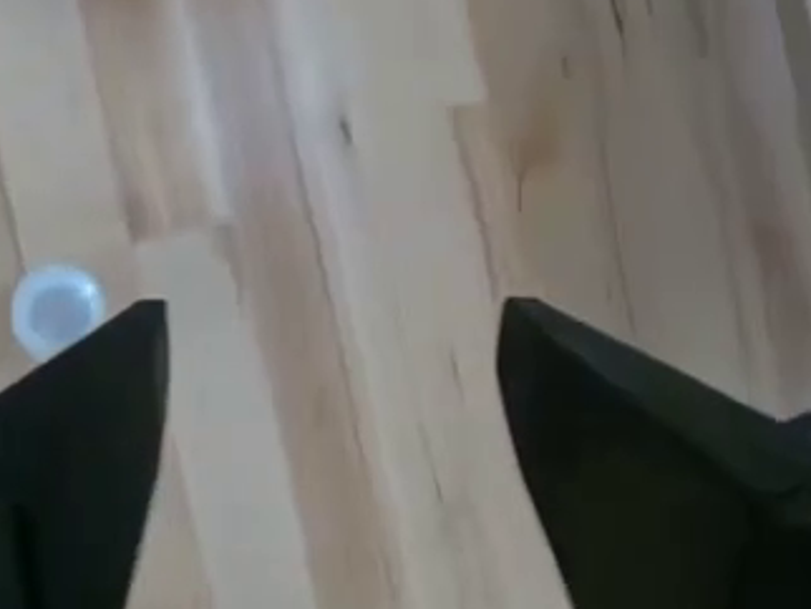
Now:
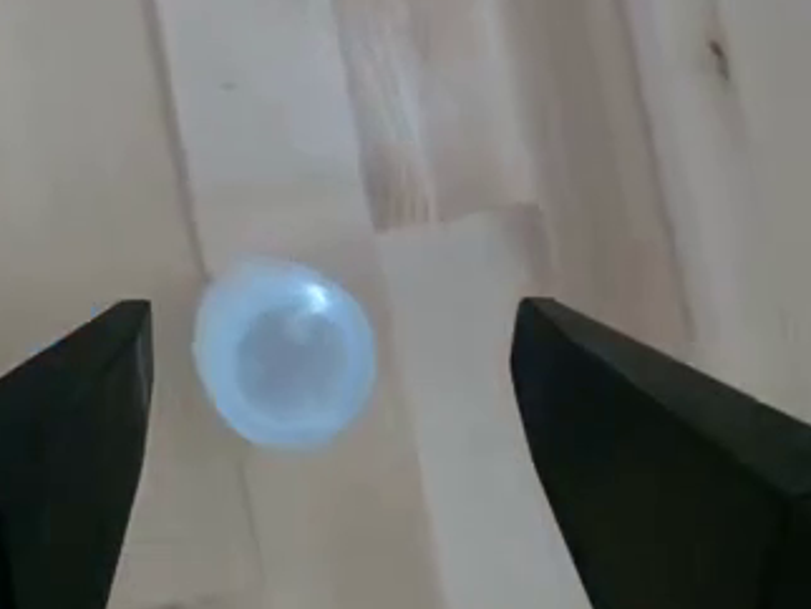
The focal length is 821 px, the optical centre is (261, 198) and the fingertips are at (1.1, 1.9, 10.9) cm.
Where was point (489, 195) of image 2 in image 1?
[202, 219]
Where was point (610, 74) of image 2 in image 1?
[277, 142]
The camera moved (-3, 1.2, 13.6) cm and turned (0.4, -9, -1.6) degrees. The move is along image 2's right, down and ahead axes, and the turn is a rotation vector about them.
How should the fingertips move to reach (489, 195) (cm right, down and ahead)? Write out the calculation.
In image 1: (202, 219)
Lens distortion: small
Corrected for the turn = (202, 219) rotated by (-0.4, 9, 1.6) degrees = (331, 225)
Parallax in x = 331 - 489 = -158 px
Pixels from centre = 331 - 261 = 70 px
Depth = (focal length * move right - pixels from centre * move ahead) / parallax = (821 * (-3) - 70 * 13.6) / (-158) = (-2463 - 952) / (-158) = -3415 / (-158) = 21.6 cm
Right of the camera = (x - centre x) * depth / focal length = (489 - 261) * 21.6 / 821 = 6.0 cm
Down from the camera = (y - centre y) * depth / focal length = (195 - 198) * 21.6 / 821 = -0.1 cm
Offset = (right, down, depth) - fingertips = (6.0, -0.1, 21.6) - (1.1, 1.9, 10.9) = (4.9, -2.0, 10.7) cm
Would the fingertips close on that exact spot? no
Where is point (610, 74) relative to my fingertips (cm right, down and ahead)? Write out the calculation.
In image 1: (277, 142)
Lens distortion: small
Corrected for the turn = (277, 142) rotated by (-0.4, 9, 1.6) degrees = (409, 149)
Parallax in x = 409 - 610 = -201 px
Pixels from centre = 409 - 261 = 148 px
Depth = (focal length * move right - pixels from centre * move ahead) / parallax = (821 * (-3) - 148 * 13.6) / (-201) = (-2463 - 2012.8) / (-201) = -4475.8 / (-201) = 22.3 cm
Right of the camera = (x - centre x) * depth / focal length = (610 - 261) * 22.3 / 821 = 9.5 cm
Down from the camera = (y - centre y) * depth / focal length = (74 - 198) * 22.3 / 821 = -3.4 cm
Offset = (right, down, depth) - fingertips = (9.5, -3.4, 22.3) - (1.1, 1.9, 10.9) = (8.4, -5.3, 11.4) cm
Would the fingertips close on that exact spot? no
